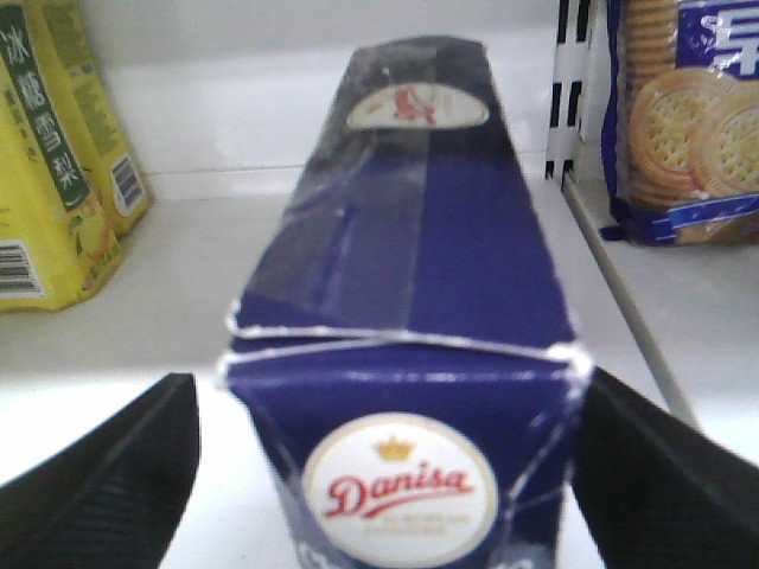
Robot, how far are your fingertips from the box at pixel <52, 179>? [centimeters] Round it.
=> 23
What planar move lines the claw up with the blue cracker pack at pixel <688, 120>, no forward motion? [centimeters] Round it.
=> 14 to the right and 4 up
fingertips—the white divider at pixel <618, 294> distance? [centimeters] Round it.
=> 19
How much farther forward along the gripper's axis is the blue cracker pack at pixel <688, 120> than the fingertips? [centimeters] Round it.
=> 16
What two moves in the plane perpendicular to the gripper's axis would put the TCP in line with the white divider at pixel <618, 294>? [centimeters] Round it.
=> 11 to the right and 4 down
